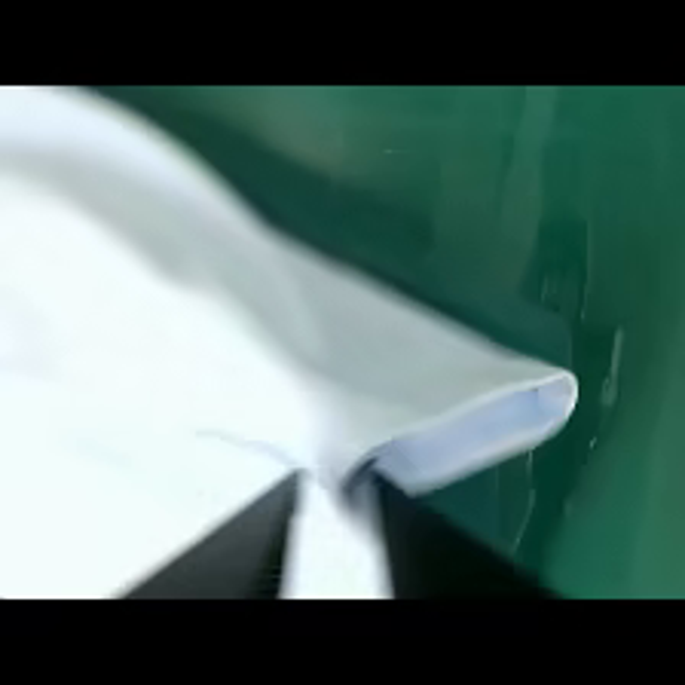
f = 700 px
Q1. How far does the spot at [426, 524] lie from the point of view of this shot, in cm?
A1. ~13.3 cm

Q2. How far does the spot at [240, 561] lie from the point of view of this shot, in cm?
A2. ~11.7 cm

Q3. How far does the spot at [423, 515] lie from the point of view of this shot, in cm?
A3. ~13.7 cm

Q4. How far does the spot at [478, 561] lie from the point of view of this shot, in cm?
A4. ~11.7 cm

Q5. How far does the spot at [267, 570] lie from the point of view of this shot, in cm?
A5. ~13.0 cm

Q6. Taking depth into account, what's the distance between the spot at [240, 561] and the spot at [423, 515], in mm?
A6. ~40 mm

